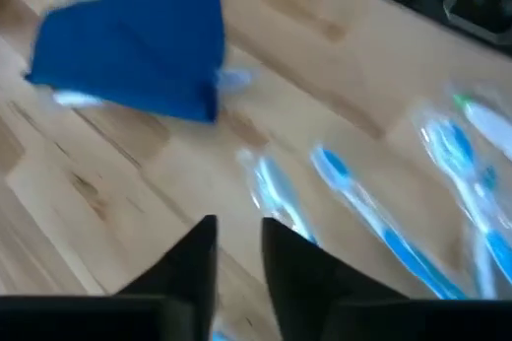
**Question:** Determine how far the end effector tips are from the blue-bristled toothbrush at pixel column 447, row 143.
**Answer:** 0.140 m

